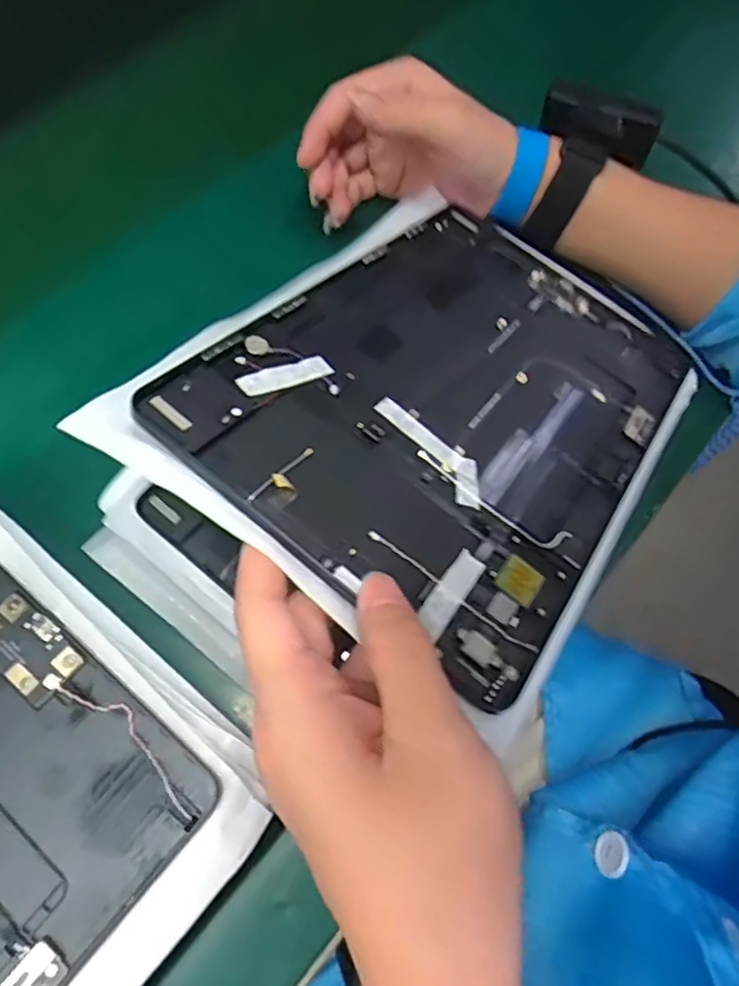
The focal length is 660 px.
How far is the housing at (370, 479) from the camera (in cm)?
30.5
